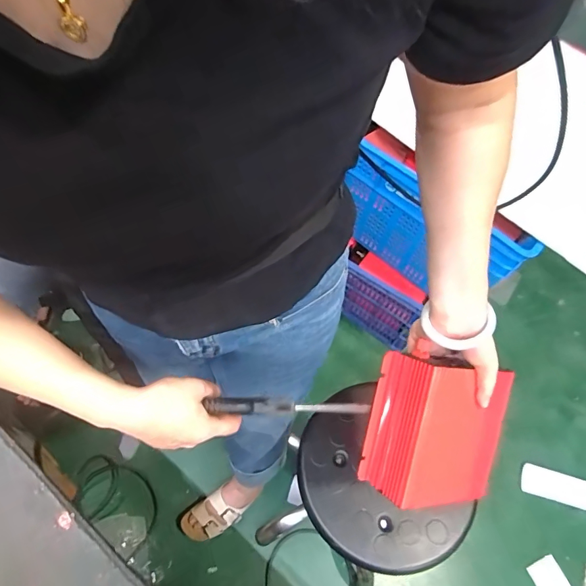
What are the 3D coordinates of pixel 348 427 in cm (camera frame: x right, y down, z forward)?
(10.2, 24.7, 74.2)

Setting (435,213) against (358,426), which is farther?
(358,426)

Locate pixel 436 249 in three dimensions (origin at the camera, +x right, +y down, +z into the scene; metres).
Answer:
(0.144, -0.041, 0.425)

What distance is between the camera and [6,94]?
166 millimetres

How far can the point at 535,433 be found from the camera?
1.213 metres

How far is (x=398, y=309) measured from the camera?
1.188 meters

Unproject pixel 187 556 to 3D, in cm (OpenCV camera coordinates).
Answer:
(-26.0, 65.4, 96.9)

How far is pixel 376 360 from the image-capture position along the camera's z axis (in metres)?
1.330

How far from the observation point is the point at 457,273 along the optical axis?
1.386ft

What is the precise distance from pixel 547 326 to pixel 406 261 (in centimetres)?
68.4

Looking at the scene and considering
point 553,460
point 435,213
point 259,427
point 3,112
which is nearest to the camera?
point 3,112

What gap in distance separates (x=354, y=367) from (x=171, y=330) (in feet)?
3.386

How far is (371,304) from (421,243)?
0.312 metres

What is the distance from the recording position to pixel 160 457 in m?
1.095

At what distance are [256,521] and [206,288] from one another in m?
0.925

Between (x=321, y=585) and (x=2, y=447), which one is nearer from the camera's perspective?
(x=2, y=447)

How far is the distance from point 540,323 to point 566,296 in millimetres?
138

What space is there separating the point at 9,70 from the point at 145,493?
1.108 metres

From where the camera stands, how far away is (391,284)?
1.126 m

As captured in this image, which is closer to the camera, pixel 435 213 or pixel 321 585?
pixel 435 213

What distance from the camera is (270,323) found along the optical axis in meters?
0.417

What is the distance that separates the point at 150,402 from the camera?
385mm

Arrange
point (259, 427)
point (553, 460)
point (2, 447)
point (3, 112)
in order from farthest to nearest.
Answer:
point (553, 460)
point (259, 427)
point (2, 447)
point (3, 112)
